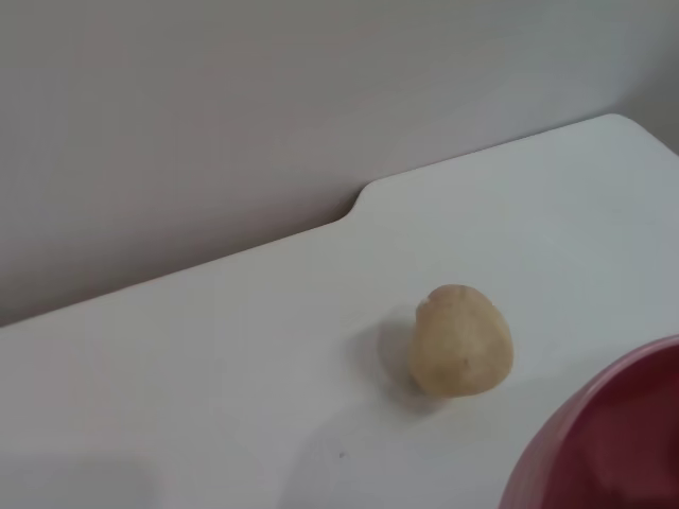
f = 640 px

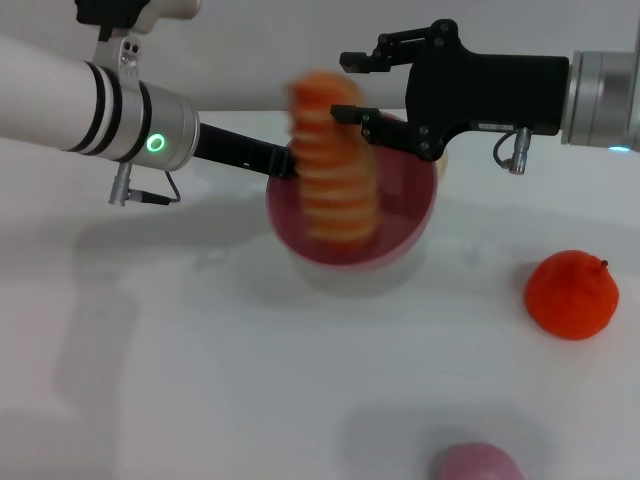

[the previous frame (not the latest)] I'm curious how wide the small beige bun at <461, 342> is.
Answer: 5.4 centimetres
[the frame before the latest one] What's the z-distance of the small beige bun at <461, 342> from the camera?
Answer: 33.4 centimetres
